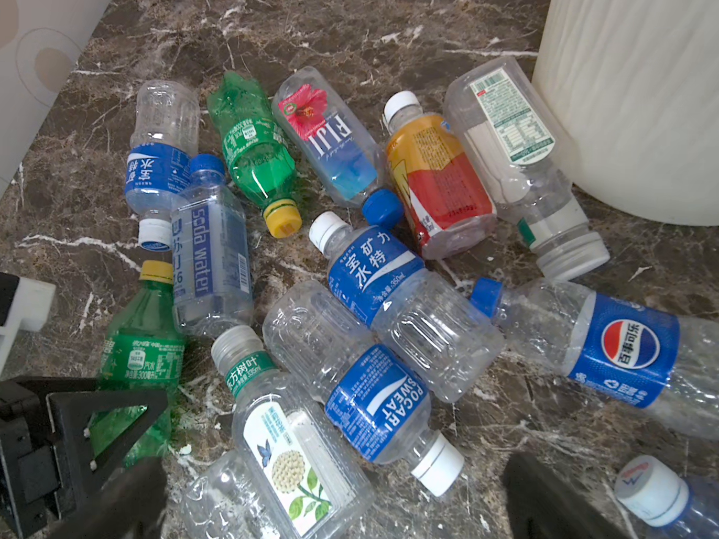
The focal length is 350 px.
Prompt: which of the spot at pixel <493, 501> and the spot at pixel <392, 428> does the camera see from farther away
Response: The spot at pixel <493, 501>.

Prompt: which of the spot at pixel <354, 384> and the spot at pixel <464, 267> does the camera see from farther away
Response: The spot at pixel <464, 267>.

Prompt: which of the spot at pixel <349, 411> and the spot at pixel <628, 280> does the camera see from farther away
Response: The spot at pixel <628, 280>.

